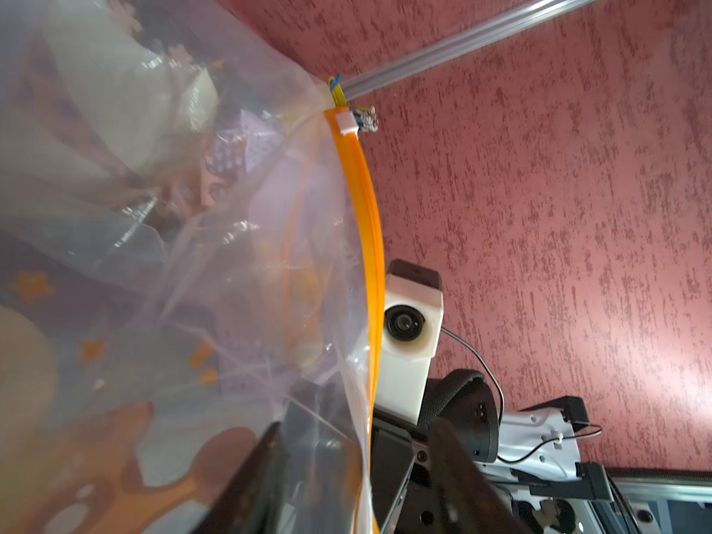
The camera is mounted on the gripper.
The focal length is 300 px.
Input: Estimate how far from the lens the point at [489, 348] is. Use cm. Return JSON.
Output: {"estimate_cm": 77.5}
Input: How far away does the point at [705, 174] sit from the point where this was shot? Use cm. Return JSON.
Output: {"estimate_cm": 60.9}
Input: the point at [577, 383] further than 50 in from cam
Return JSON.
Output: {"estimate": false}
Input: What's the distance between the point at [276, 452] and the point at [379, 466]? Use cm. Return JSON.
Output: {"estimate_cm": 9.2}
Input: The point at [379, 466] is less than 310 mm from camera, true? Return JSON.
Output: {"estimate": true}
